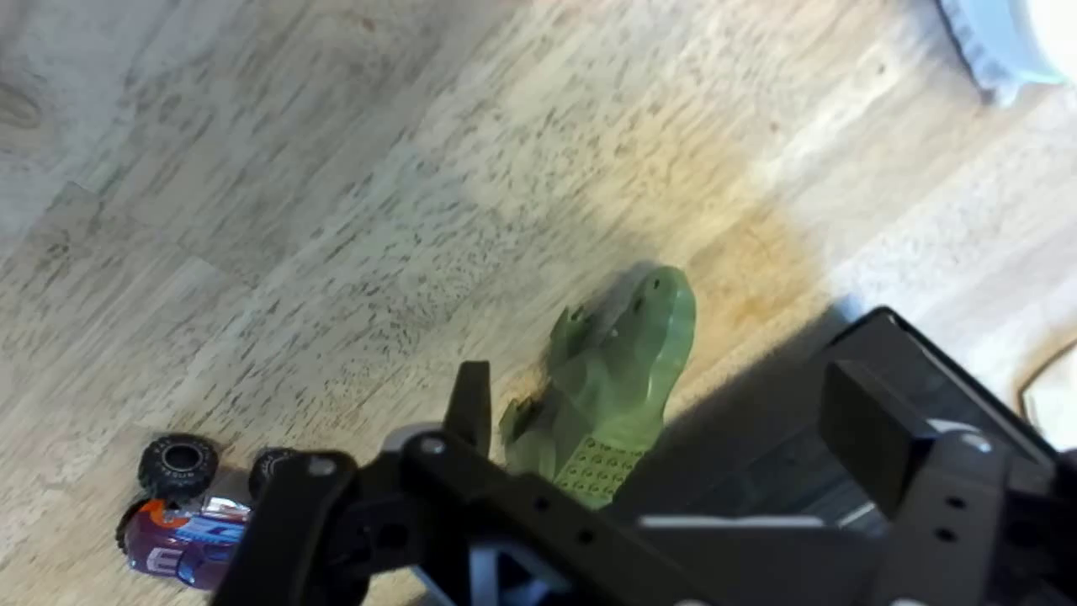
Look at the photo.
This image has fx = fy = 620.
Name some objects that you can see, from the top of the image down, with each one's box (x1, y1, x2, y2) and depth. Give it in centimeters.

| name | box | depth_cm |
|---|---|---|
| green toy crocodile | [500, 267, 696, 508] | 25.0 |
| purple toy truck | [116, 433, 294, 590] | 26.4 |

